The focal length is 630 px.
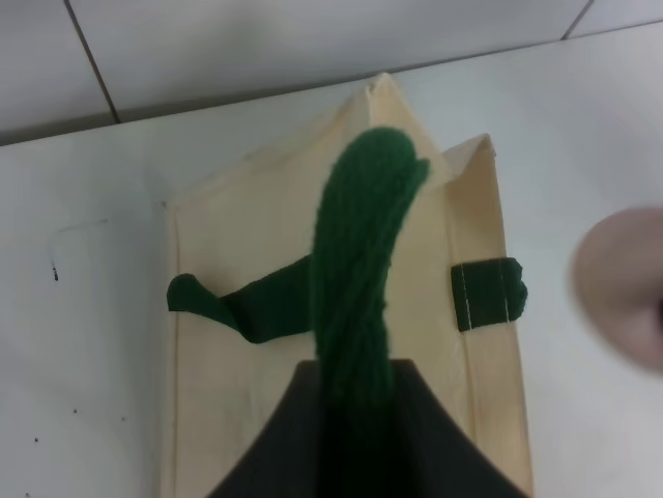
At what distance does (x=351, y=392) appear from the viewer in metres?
0.099

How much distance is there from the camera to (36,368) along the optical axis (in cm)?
44.9

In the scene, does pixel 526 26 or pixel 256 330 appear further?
pixel 526 26

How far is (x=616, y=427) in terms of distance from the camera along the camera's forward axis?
50.1 centimetres

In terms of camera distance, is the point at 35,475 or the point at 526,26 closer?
the point at 35,475

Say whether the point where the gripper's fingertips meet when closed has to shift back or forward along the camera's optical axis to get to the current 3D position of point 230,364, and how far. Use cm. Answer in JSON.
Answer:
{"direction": "forward", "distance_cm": 32.1}

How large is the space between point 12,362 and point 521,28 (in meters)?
0.493

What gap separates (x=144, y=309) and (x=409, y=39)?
1.010 ft

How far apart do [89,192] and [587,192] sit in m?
0.411

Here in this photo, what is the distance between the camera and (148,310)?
1.535 ft

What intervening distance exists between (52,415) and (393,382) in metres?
0.406

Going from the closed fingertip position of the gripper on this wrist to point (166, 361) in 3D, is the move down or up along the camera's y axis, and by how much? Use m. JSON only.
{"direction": "down", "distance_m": 0.049}

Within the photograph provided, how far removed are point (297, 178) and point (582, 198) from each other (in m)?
0.255

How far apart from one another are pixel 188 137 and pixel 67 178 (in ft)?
0.315

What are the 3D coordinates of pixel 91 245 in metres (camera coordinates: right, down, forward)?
(-0.184, -0.006, 0.475)

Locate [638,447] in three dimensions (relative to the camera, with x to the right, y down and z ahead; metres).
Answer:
(0.237, 0.153, 0.500)

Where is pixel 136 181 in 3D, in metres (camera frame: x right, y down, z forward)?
(-0.157, -0.056, 0.492)

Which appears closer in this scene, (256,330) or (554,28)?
(256,330)

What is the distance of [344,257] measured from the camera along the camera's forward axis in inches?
4.00

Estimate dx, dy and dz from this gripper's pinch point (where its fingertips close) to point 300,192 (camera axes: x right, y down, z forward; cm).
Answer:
(-3.0, -7.4, 33.0)

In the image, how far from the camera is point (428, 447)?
89mm

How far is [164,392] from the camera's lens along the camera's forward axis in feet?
1.487

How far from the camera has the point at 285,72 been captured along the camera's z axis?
531 millimetres

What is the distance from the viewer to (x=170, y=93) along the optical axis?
0.516 metres

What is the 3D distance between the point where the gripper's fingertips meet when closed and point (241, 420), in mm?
331
